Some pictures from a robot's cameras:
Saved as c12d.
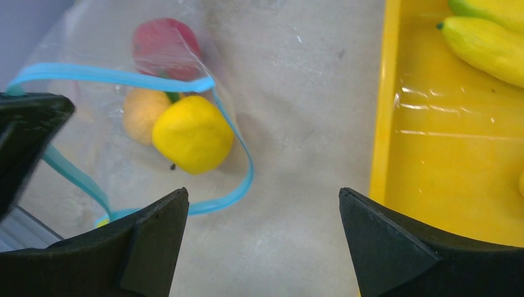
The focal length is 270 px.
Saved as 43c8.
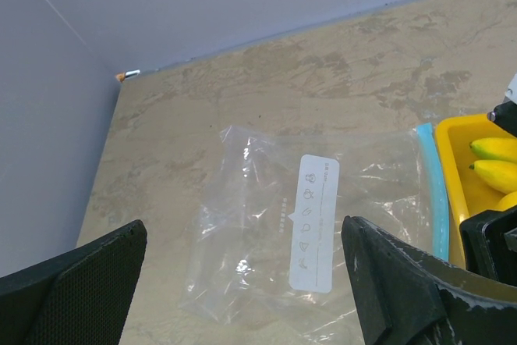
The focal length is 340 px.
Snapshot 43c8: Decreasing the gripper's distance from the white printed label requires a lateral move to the right.
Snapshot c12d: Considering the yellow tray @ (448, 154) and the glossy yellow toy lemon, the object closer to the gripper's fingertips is the glossy yellow toy lemon.
